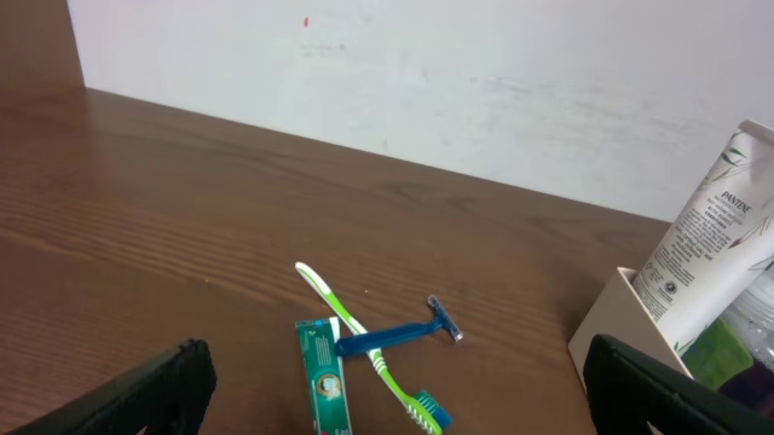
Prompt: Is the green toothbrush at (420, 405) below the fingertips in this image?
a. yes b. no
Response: a

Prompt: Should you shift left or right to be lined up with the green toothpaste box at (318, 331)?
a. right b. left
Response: b

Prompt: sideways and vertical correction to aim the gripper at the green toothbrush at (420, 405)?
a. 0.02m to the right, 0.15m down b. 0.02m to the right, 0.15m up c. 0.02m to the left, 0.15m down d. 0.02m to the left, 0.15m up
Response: a

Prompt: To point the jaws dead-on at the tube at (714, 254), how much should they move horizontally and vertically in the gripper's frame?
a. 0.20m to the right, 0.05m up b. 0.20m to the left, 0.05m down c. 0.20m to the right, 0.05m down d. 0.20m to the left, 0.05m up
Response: c

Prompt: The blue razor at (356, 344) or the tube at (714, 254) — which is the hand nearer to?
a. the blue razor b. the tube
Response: a

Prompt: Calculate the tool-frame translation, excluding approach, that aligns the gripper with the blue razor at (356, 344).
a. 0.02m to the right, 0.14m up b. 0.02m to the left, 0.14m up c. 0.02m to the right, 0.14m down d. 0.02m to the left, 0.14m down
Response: d

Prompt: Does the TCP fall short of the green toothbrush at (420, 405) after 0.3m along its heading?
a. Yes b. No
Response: b

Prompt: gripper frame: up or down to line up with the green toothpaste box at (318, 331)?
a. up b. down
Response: b

